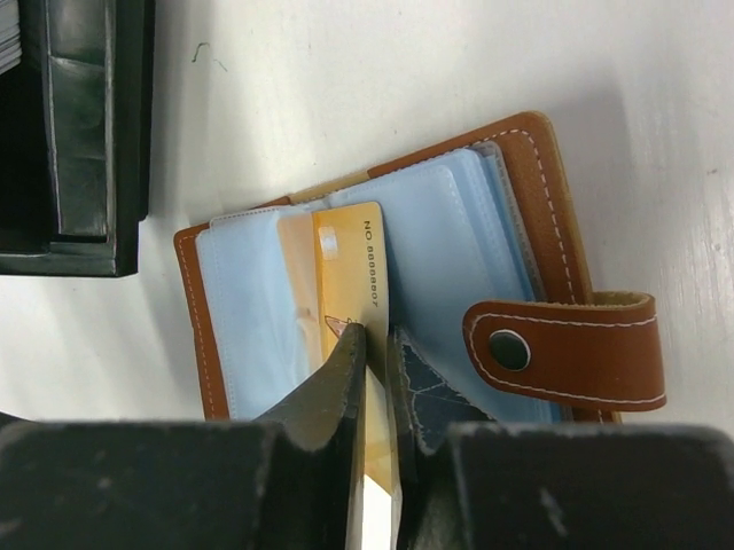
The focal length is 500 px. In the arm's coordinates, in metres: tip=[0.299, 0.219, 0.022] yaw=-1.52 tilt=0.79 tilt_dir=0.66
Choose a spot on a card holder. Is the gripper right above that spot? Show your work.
Card holder: pixel (586, 331)
Spot straight below the gripper: (403, 315)
Error right in the image ~ 0.059 m
Error up in the image ~ 0.013 m (as if seen from straight overhead; perspective puts the point's pixel below the landing spot)
Image right, in the arm's axes = (cos(yaw), sin(yaw)) = (cos(-1.52), sin(-1.52)) = (0.051, -0.999)
Image up, in the arm's axes = (-sin(yaw), cos(yaw)) = (0.999, 0.051)
Move = error right * image right + error up * image up = 0.059 * (0.051, -0.999) + 0.013 * (0.999, 0.051) = (0.016, -0.058) m
New position = tip + move = (0.299, 0.219) + (0.016, -0.058) = (0.315, 0.161) m
Length of the move = sqrt(0.016**2 + (-0.058)**2) = 0.060 m
Lined up (within 0.02 m)? 0.060 >= 0.02, so no
